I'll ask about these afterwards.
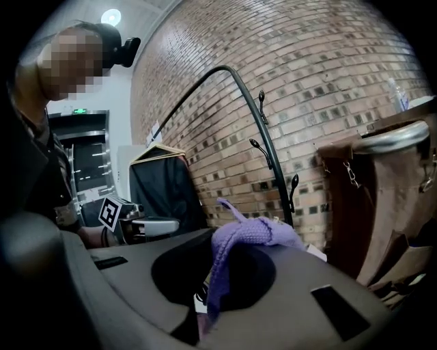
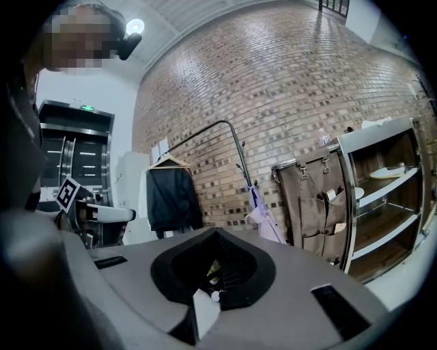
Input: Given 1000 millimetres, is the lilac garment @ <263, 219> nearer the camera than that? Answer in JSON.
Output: {"answer": true}
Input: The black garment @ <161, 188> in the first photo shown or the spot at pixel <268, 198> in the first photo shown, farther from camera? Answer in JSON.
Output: {"answer": "black garment @ <161, 188> in the first photo shown"}
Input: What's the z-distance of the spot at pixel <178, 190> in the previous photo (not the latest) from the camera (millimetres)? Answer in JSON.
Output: {"answer_mm": 763}
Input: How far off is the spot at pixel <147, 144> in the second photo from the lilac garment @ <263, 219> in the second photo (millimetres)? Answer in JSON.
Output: {"answer_mm": 2206}
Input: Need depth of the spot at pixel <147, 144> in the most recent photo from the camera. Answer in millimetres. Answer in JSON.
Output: {"answer_mm": 1741}
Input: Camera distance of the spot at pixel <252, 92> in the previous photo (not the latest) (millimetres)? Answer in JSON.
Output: {"answer_mm": 468}
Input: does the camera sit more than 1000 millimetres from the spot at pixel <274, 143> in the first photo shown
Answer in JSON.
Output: {"answer": false}
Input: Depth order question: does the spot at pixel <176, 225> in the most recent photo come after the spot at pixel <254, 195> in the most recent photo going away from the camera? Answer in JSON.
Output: {"answer": true}
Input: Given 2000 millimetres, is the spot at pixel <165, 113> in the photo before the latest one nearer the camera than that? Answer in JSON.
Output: {"answer": true}
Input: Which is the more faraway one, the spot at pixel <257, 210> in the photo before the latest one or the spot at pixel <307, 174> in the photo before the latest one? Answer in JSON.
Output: {"answer": "spot at pixel <257, 210> in the photo before the latest one"}
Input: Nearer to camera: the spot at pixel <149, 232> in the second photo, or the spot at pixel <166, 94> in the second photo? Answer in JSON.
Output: {"answer": "spot at pixel <149, 232> in the second photo"}
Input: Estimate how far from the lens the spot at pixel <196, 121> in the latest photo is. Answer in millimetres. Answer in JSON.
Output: {"answer_mm": 1179}
